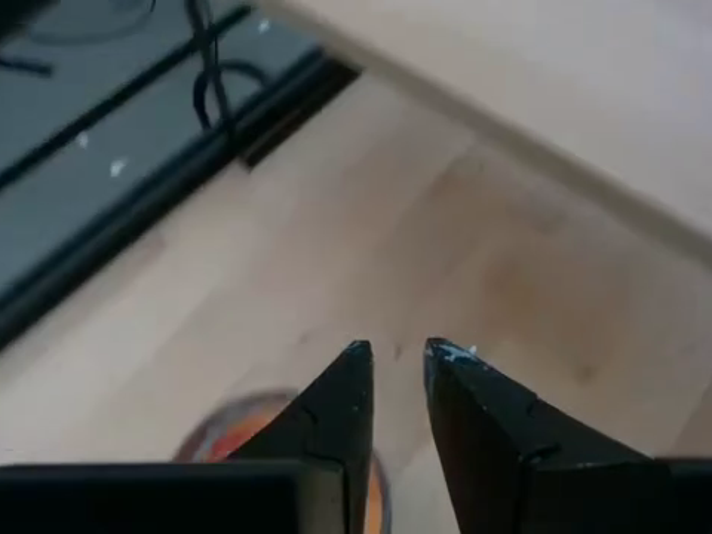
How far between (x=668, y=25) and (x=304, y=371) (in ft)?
0.692

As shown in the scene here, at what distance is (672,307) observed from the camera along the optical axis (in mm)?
267

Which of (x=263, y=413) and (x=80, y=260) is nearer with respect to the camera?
(x=263, y=413)

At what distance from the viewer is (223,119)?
307 mm

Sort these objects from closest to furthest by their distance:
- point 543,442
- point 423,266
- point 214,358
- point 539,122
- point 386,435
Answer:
1. point 543,442
2. point 539,122
3. point 386,435
4. point 214,358
5. point 423,266

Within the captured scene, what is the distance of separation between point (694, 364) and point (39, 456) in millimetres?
343

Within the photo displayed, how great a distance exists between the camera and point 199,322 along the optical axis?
271mm

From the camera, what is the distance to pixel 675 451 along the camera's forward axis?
9.16 inches

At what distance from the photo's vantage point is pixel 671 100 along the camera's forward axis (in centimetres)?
14.2

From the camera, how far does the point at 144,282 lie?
283mm

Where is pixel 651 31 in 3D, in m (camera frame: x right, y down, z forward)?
(0.095, -0.076, 0.156)

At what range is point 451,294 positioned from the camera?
274 millimetres

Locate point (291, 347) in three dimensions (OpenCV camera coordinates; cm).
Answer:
(-3.6, 4.4, 26.3)

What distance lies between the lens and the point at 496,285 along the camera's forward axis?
27.6cm

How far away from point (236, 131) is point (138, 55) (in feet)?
5.207

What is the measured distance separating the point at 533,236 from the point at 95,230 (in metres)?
0.262

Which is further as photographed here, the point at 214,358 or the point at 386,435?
the point at 214,358
